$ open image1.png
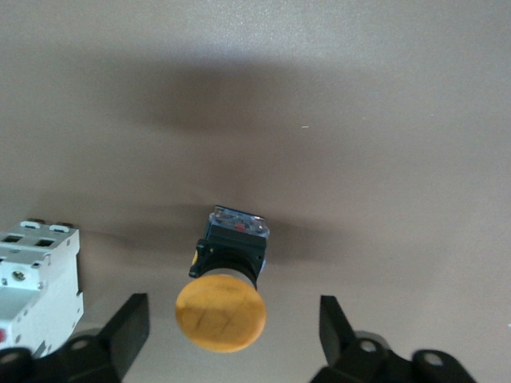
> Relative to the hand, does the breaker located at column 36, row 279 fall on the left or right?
Left, that's it.
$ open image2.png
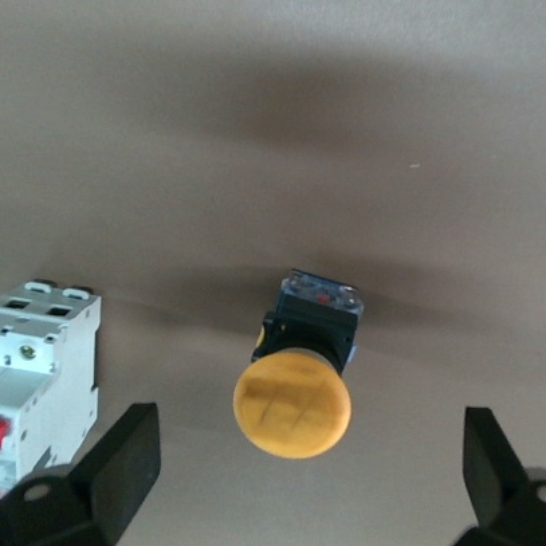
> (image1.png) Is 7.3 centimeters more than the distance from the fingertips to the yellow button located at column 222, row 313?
Yes
